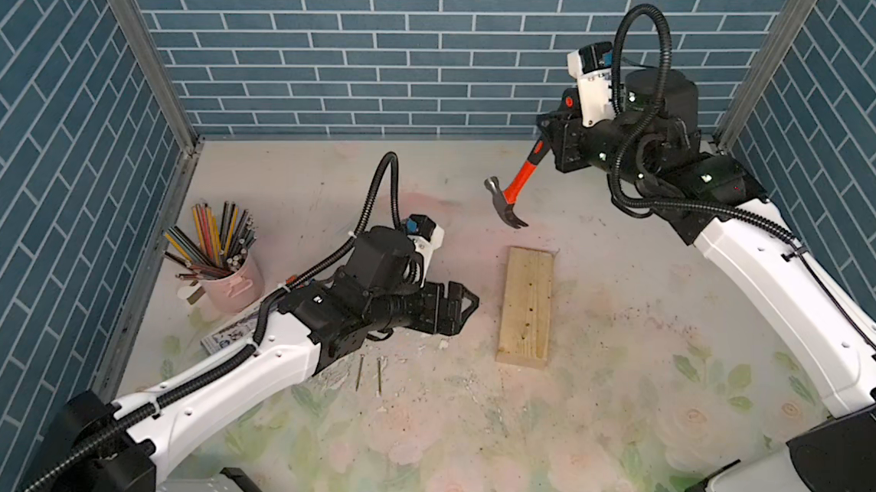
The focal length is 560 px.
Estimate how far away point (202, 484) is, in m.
0.604
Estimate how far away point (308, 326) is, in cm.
56.7
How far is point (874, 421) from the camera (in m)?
0.402
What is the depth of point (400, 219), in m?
0.730
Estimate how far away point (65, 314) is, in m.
0.861
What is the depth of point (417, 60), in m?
1.115
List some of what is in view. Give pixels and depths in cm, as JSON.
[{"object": "wooden block", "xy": [524, 338], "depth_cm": 89.8}]
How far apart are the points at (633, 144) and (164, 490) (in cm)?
56.1
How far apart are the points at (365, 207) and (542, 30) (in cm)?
61.3
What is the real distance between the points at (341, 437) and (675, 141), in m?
0.631
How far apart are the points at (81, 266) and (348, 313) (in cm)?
55.8
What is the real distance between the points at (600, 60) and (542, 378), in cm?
52.5
